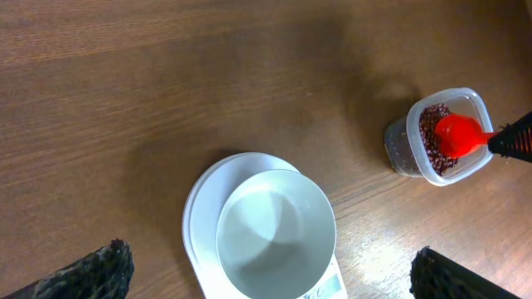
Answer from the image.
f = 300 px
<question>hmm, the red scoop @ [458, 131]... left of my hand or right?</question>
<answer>Right.</answer>
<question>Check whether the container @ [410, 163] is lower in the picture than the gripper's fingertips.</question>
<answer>No.</answer>
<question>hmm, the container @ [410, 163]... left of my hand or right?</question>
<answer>Right.</answer>
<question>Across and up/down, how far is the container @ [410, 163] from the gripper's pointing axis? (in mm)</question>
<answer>Right by 182 mm, down by 119 mm.</answer>
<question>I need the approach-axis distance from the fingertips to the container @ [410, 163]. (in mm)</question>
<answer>Approx. 296 mm.</answer>
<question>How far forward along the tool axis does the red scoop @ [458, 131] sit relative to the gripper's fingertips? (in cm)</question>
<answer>Approx. 31.3 cm.</answer>
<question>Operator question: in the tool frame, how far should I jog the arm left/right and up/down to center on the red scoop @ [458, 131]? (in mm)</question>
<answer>Right by 247 mm, down by 77 mm.</answer>
